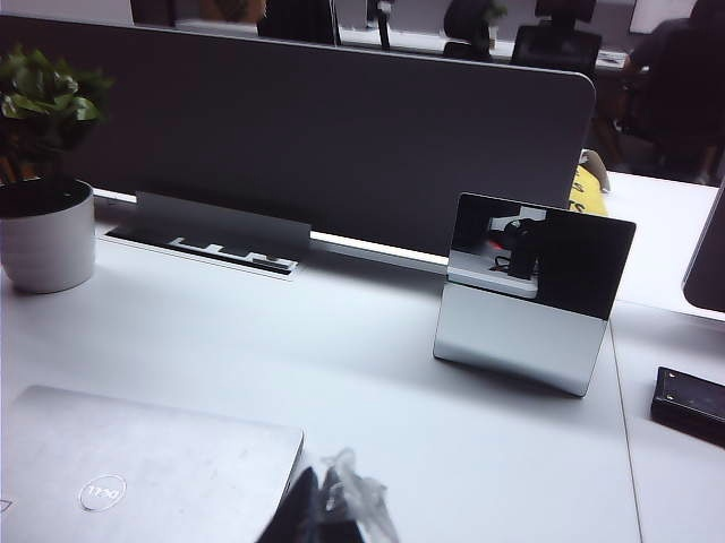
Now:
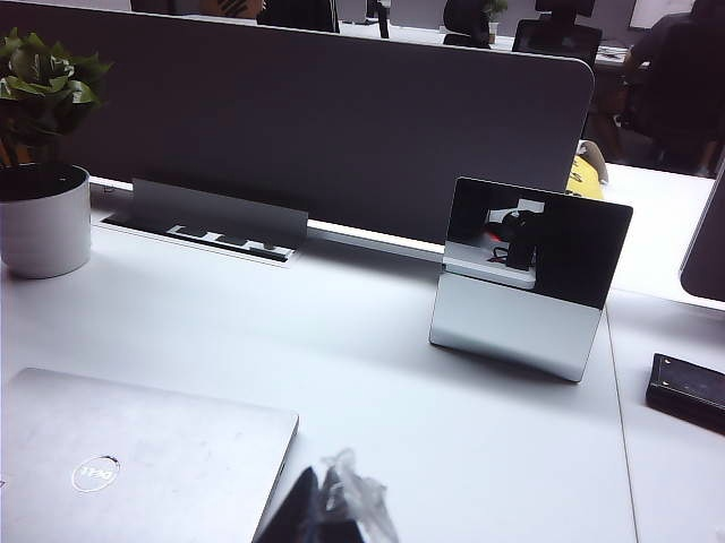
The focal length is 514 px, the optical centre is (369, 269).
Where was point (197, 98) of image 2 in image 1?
[200, 112]
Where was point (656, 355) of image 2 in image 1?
[660, 369]
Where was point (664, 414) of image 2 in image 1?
[668, 428]
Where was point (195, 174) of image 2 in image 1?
[198, 187]
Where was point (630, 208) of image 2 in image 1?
[633, 224]
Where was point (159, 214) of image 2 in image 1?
[161, 226]
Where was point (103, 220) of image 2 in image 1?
[107, 233]
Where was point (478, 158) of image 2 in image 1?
[480, 171]
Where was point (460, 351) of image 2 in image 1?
[465, 365]
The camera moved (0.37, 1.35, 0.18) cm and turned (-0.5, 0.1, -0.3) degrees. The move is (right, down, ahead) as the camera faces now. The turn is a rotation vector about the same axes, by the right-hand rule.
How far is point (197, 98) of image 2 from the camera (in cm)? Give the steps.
In image 1: (200, 112)
Lens distortion: small
Corrected for the turn = (200, 112) rotated by (0.5, -0.1, 0.3) degrees = (199, 106)
Parallax in y = 106 − 98 = 8 px, too small to triangulate
Estimated depth ≈ 91.9 cm
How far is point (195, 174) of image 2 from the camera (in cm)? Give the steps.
In image 1: (198, 187)
Lens distortion: small
Corrected for the turn = (198, 187) rotated by (0.5, -0.1, 0.3) degrees = (197, 181)
Parallax in y = 181 − 174 = 7 px, too small to triangulate
Estimated depth ≈ 100.3 cm
